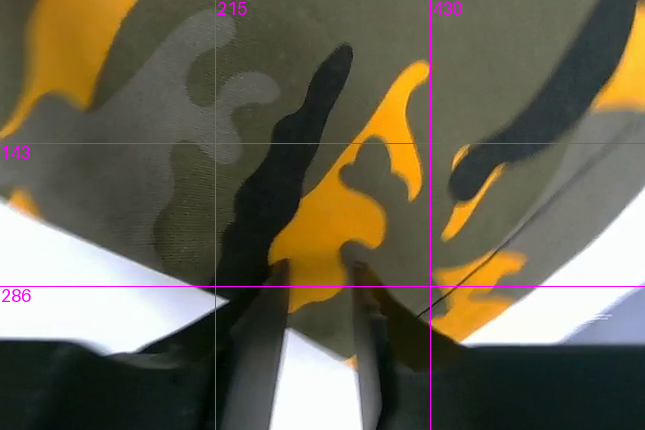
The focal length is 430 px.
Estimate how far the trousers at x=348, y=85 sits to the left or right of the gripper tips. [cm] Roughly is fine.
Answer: right 1
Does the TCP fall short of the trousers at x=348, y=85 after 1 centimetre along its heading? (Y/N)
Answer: Y.
